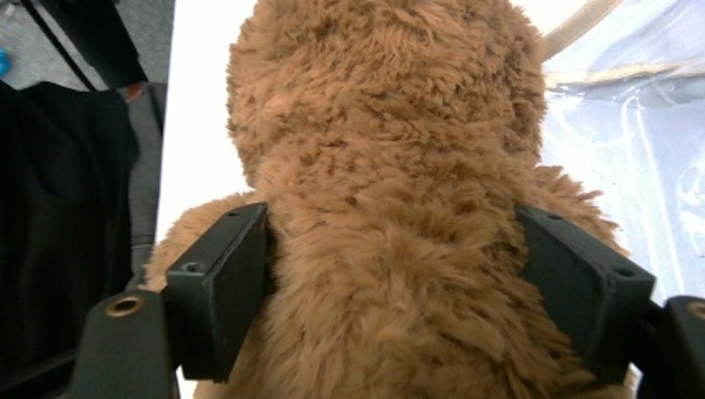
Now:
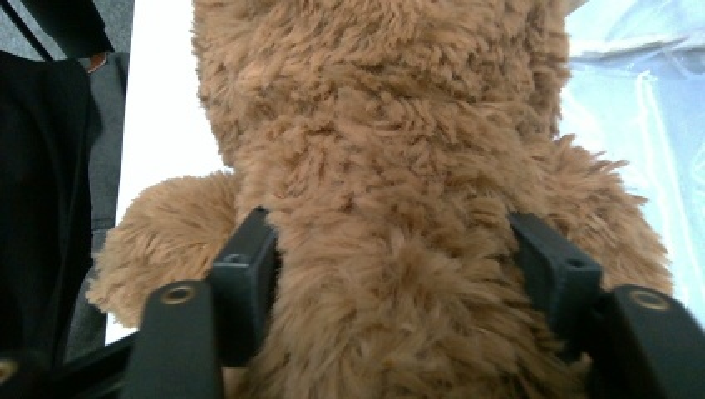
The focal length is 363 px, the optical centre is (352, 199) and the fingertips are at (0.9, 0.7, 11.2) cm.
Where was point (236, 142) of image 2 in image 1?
[259, 161]
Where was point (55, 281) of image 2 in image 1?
[102, 293]
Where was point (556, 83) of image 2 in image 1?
[533, 113]
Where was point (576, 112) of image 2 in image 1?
[562, 138]
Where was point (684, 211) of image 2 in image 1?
[670, 231]
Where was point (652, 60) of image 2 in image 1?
[639, 90]
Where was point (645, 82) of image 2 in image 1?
[632, 110]
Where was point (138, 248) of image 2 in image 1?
[170, 259]
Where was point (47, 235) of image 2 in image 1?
[95, 251]
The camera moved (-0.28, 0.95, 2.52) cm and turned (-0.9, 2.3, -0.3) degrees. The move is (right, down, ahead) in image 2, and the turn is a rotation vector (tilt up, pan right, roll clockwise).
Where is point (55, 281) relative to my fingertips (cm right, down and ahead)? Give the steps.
Same point in image 1: (102, 293)
Lens distortion: small
Without the rotation = (102, 293) rotated by (0.9, -2.3, 0.3) degrees = (80, 288)
Disparity in x = 80 - 55 = 25 px
Pixels from centre = 80 - 352 = -272 px
Depth = (focal length * move right - pixels from centre * move ahead) / disparity = (363 * (-0.28) - (-272) * 2.52) / 25 = (-101.64 - (-685.44)) / 25 = 583.8 / 25 = 23.4 cm
Right of the camera ~ -19.4 cm
Down from the camera ~ 5.4 cm
Offset = (right, down, depth) - fingertips = (-19.4, 5.4, 23.4) - (0.9, 0.7, 11.2) = (-20.3, 4.7, 12.2) cm
Between the fingers? no
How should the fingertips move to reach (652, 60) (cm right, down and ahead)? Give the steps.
Same point in image 1: (639, 90)
Lens distortion: small
Without the rotation = (639, 90) rotated by (0.9, -2.3, 0.3) degrees = (618, 89)
Disparity in x = 618 - 652 = -34 px
Pixels from centre = 618 - 352 = 266 px
Depth = (focal length * move right - pixels from centre * move ahead) / disparity = (363 * (-0.28) - 266 * 2.52) / (-34) = (-101.64 - 670.32) / (-34) = -771.96 / (-34) = 22.7 cm
Right of the camera ~ 19.0 cm
Down from the camera ~ -8.8 cm
Offset = (right, down, depth) - fingertips = (19.0, -8.8, 22.7) - (0.9, 0.7, 11.2) = (18.1, -9.5, 11.5) cm
Between the fingers? no
